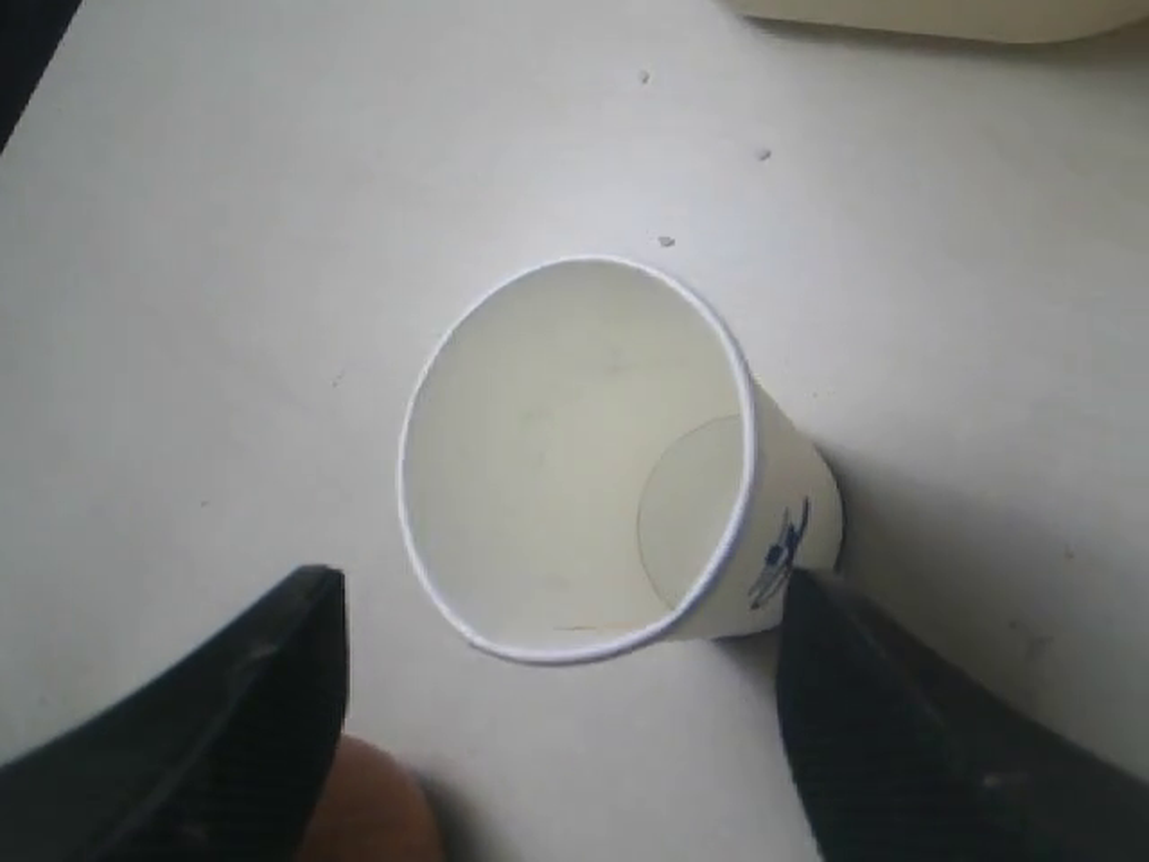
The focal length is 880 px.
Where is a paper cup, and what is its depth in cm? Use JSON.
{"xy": [607, 492], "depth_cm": 23.2}
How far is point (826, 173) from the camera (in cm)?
24.0
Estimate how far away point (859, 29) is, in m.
0.248
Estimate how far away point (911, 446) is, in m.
0.206
